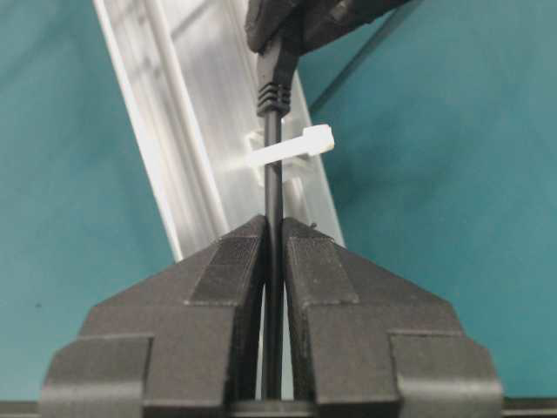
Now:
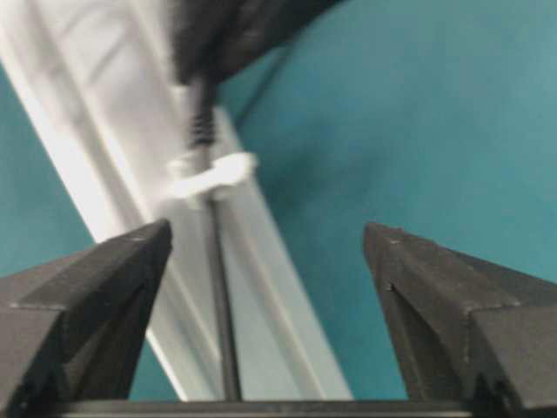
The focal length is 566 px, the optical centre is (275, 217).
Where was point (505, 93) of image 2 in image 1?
out of view
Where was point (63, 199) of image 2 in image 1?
[127, 153]
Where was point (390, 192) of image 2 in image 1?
[455, 202]
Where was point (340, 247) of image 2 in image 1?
[395, 250]
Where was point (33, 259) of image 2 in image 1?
[87, 208]
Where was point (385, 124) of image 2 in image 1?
[461, 132]
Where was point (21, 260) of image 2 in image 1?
[75, 207]
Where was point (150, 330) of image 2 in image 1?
hidden
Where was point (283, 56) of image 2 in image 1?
[368, 45]
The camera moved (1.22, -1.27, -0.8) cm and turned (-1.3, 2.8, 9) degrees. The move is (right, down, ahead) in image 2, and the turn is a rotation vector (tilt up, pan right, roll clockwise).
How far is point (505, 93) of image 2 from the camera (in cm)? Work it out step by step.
In image 1: out of view, so can't triangulate
Estimated depth ≈ 28.8 cm
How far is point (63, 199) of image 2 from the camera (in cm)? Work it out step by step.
In image 1: (127, 153)
Lens distortion: small
Corrected for the turn = (127, 153) rotated by (1.3, -2.8, -9) degrees = (87, 166)
Disparity in y = 166 − 199 = -33 px
Pixels from centre = 166 − 217 = -51 px
Depth = (focal length × move down − pixels from centre × move ahead) / disparity = (566 × (-1.27) − (-51) × (-0.8)) / (-33) = (-718.82 − 40.8) / (-33) = -759.62 / (-33) = 23.0 cm
